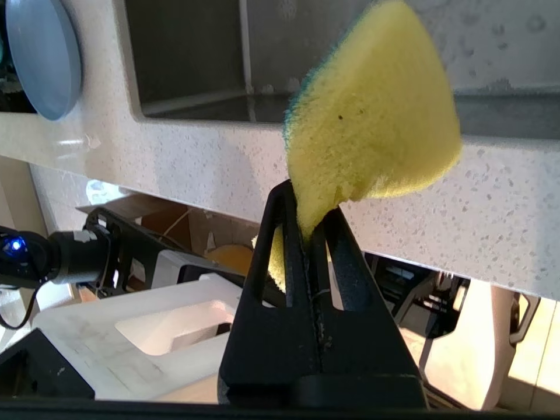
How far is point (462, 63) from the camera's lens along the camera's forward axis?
0.429m

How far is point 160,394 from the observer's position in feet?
0.867

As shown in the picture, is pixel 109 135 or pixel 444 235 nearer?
pixel 444 235

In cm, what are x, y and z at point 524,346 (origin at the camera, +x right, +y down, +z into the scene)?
(70.2, 39.3, 110.5)

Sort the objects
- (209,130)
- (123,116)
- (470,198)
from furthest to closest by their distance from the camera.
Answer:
(123,116) > (209,130) > (470,198)

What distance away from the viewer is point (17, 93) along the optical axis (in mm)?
713

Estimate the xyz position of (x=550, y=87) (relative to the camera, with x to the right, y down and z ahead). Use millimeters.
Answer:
(272, -124, 390)

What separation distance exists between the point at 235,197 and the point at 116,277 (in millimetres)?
334

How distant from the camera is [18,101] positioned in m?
0.717

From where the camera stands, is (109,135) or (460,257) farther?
(109,135)

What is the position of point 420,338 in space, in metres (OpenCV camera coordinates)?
(0.416, 0.382, 1.133)

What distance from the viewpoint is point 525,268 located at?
0.845 ft

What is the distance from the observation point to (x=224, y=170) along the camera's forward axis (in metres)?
0.410

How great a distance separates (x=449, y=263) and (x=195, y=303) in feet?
0.881

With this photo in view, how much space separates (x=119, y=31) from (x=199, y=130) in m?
0.180

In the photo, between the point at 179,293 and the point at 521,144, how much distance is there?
357mm

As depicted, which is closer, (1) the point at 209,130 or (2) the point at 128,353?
(2) the point at 128,353

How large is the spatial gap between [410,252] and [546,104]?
0.659 ft

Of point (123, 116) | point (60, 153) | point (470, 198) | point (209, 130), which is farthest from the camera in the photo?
point (60, 153)

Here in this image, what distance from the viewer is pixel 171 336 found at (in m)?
0.393

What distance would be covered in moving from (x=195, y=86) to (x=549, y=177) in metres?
0.468

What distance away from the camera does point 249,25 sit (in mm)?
605

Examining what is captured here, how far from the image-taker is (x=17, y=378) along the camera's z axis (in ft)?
0.915
